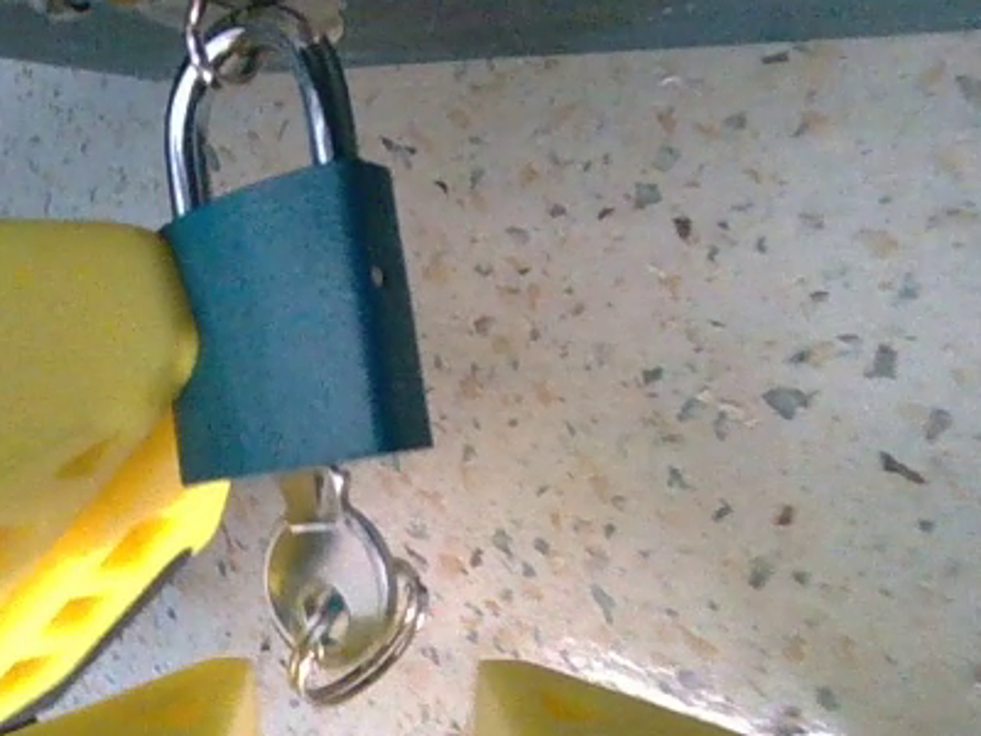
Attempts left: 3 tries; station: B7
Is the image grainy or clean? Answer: Grainy
Need depth of the padlock at pixel <295, 322> from the camera. Answer: 7.6 cm
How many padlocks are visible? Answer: There is one padlock.
Looking through the gripper camera, what's the vertical distance between the gripper's aim line and the padlock at pixel <295, 322>? Answer: 4.0 cm up
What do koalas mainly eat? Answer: Eucalyptus leaves
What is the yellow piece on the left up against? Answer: A blue-green lock body
left/right distance from the fingertips to the padlock at pixel <295, 322> Answer: 0.6 cm left
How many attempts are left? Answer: There are 3 tries left.
